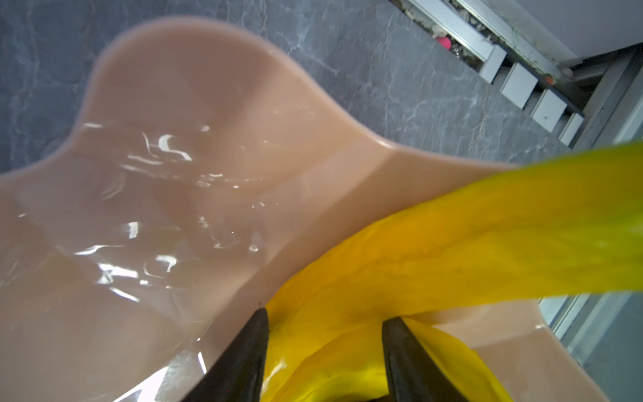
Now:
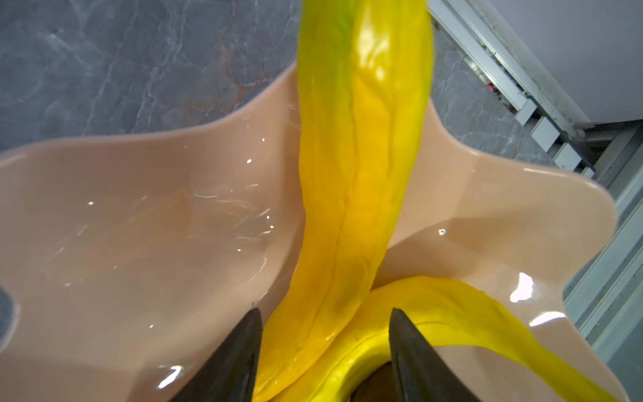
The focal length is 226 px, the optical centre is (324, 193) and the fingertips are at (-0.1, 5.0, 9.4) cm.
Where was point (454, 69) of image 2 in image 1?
[391, 27]
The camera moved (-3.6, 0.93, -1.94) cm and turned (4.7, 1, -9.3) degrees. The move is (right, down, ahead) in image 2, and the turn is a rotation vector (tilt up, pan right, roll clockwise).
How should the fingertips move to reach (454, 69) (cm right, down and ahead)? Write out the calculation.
Match in image 1: (391, 27)
Lens distortion: small
With the camera's turn undone = (391, 27) rotated by (-4.7, -1, 9.3) degrees = (406, 66)
Parallax in x = 406 - 454 = -48 px
Pixels from centre = 406 - 324 = 82 px
Depth = (focal length * move right - pixels from centre * move ahead) / parallax = (226 * (-3.6) - 82 * (-1.94)) / (-48) = (-813.6 - (-159.08)) / (-48) = -654.52 / (-48) = 13.6 cm
Right of the camera: about 7.8 cm
Down from the camera: about -7.0 cm
From the fingertips = (right, down, depth) - fingertips = (7.8, -7.0, 13.6) - (-0.1, 5.0, 9.4) = (7.9, -12.0, 4.2) cm
Between the fingers? no
